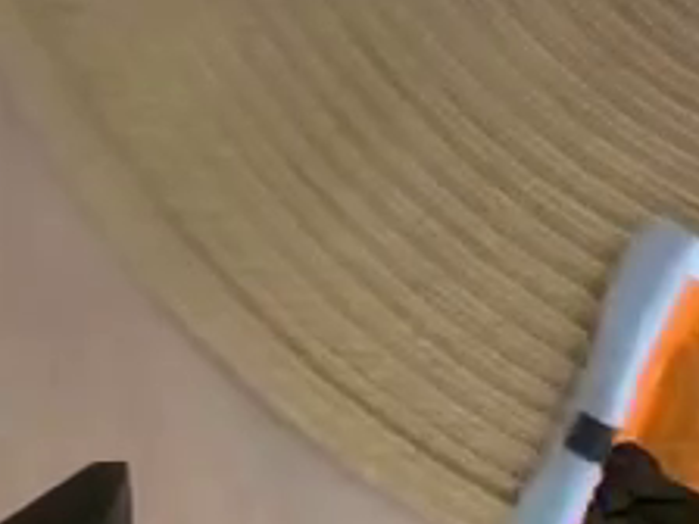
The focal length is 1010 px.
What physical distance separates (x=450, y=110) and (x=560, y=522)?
6.7cm

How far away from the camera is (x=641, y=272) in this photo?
0.521 feet

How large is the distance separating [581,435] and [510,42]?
61mm

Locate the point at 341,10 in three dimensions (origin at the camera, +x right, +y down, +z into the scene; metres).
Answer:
(-0.002, -0.038, 0.160)

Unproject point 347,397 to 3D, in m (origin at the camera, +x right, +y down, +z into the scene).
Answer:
(-0.001, 0.022, 0.165)

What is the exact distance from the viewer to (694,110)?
6.21 inches

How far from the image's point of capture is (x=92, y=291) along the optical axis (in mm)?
166

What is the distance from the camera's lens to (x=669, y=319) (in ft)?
0.51

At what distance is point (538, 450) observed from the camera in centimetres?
16.3

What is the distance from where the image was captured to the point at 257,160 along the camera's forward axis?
163 millimetres

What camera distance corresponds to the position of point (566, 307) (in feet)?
0.53

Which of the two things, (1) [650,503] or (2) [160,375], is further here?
(2) [160,375]

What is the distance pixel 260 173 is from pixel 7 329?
0.05 m

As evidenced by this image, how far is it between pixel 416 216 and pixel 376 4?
0.03 m

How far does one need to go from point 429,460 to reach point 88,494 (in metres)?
0.08

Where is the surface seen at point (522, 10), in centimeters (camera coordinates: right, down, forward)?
(2.6, -3.7, 15.8)

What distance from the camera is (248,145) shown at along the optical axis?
0.16 meters

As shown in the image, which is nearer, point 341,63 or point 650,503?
point 650,503

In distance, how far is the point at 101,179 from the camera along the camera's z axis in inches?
6.48

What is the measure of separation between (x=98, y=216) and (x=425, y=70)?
0.187 ft
